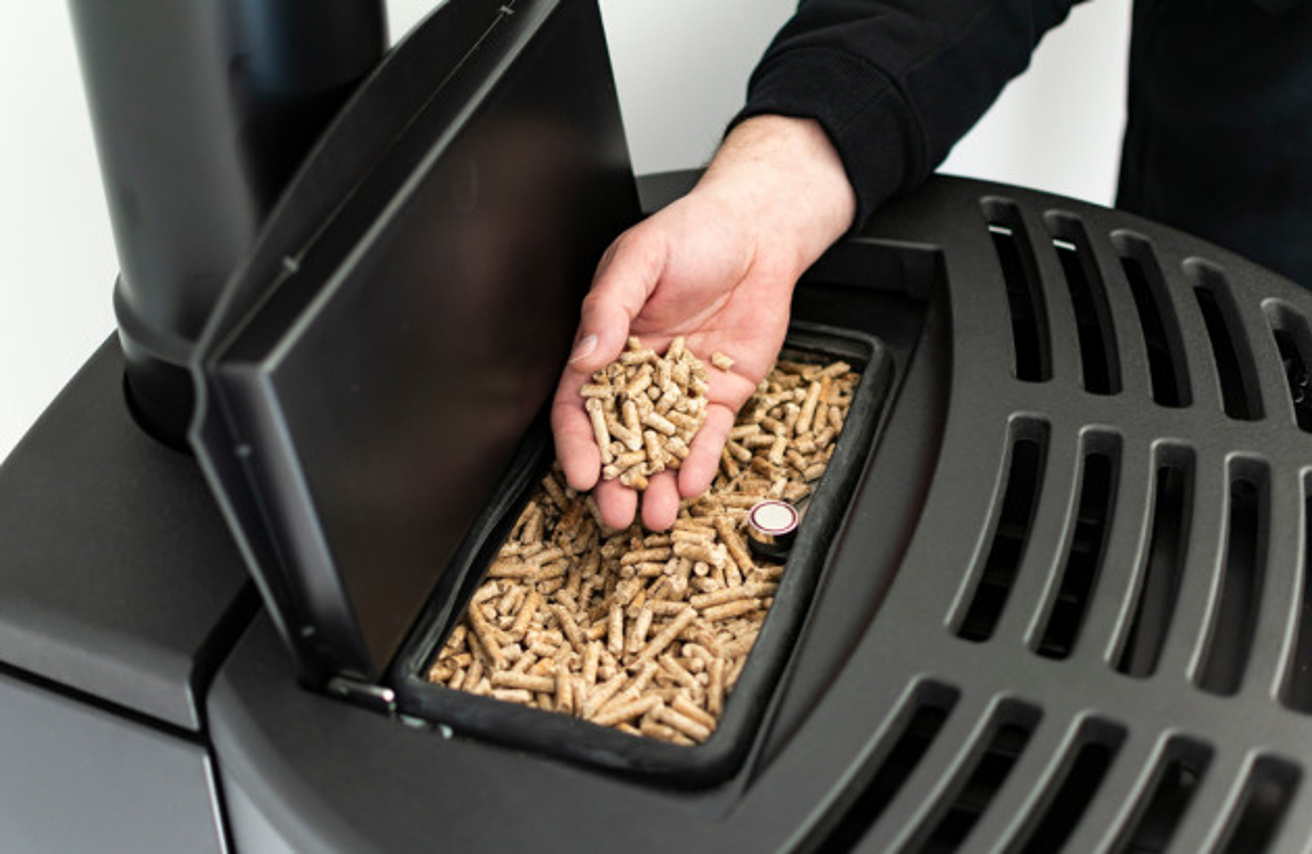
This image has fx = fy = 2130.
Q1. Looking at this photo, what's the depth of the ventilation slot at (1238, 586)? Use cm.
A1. 93.0 cm

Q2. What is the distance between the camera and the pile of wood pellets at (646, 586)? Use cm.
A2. 96.5 cm

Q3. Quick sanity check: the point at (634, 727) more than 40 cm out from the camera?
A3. yes

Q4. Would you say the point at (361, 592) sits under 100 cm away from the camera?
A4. yes

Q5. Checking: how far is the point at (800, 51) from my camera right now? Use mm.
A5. 1154 mm

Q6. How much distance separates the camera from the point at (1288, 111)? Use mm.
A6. 1255 mm

